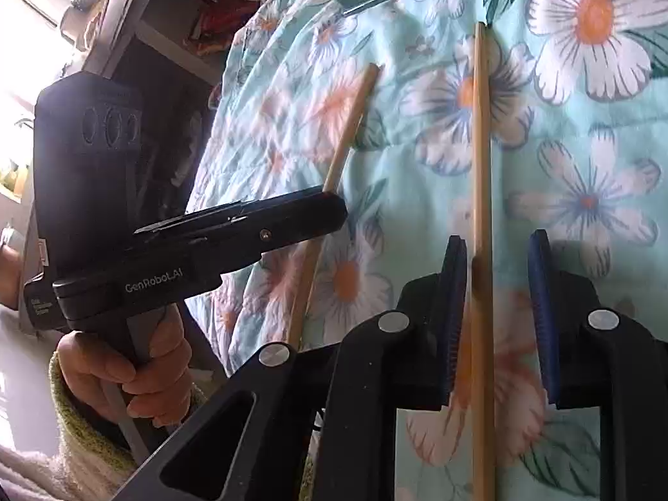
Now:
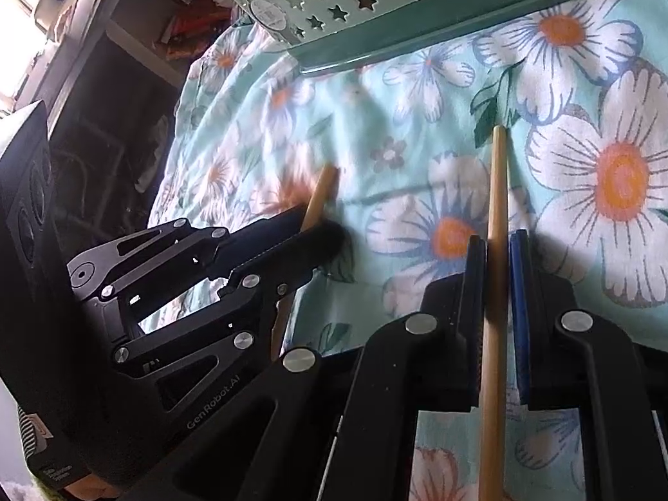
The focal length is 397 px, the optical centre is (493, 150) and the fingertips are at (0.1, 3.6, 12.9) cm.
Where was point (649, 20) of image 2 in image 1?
out of view
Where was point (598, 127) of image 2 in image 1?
out of view
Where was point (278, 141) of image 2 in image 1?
[326, 66]
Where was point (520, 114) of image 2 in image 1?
out of view
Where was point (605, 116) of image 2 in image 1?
out of view
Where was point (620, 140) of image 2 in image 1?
out of view
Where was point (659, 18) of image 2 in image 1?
out of view
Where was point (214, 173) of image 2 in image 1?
[265, 107]
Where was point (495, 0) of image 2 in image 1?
out of view
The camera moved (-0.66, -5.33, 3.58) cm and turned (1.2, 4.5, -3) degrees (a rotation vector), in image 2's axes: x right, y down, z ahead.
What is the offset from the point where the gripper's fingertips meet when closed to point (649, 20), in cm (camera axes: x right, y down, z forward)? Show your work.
Match in image 1: out of view, so can't triangulate
Estimated depth ≈ 12.3 cm
Right of the camera ≈ 5.3 cm
Down from the camera ≈ -4.5 cm
Offset = (right, down, depth) - fingertips = (5.3, -4.5, 12.3) - (0.1, 3.6, 12.9) = (5.2, -8.1, -0.6) cm
Between the fingers? no
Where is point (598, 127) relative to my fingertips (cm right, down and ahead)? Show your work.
Match in image 1: out of view, so can't triangulate
Estimated depth ≈ 11.6 cm
Right of the camera = (x - centre x) × depth / focal length = (598 - 493) × 11.6 / 397 = 3.1 cm
Down from the camera = (y - centre y) × depth / focal length = (127 - 150) × 11.6 / 397 = -0.7 cm
Offset = (right, down, depth) - fingertips = (3.1, -0.7, 11.6) - (0.1, 3.6, 12.9) = (3.0, -4.3, -1.3) cm
Between the fingers? no
